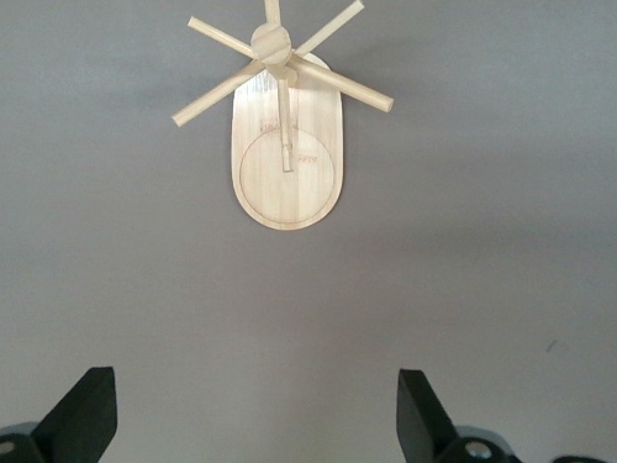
Please tell me the depth of the rack at (283, 119) as seen from the camera.
Looking through the camera, the rack at (283, 119) is about 42.8 cm away.
Is the point at (357, 69) in excess of 120 cm from the lens?
no
Can you tell if the point at (233, 179) is more than 100 cm away from the camera?
no
How far is the point at (230, 108) from where the picture was taken?
From the viewpoint of this photo, the point at (230, 108) is 58.5 cm away.
